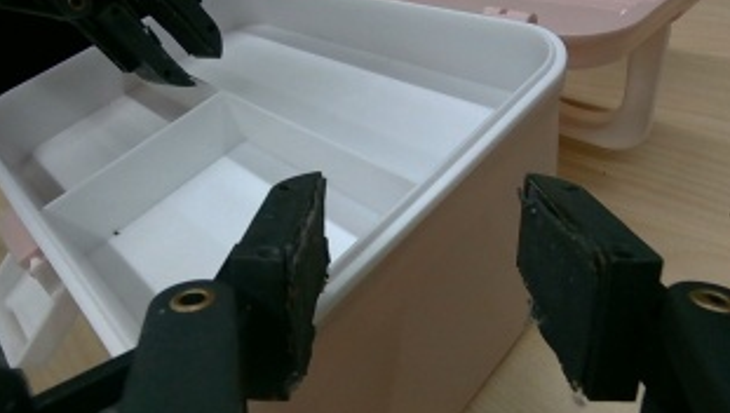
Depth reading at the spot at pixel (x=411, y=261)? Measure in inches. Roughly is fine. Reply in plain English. It's 5 inches away.
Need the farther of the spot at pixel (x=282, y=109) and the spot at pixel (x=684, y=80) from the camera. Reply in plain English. The spot at pixel (x=684, y=80) is further away.
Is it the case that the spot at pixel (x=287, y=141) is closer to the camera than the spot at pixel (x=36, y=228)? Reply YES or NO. NO
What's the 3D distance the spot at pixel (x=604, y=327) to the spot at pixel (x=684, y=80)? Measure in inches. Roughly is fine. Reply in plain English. Approximately 13 inches.
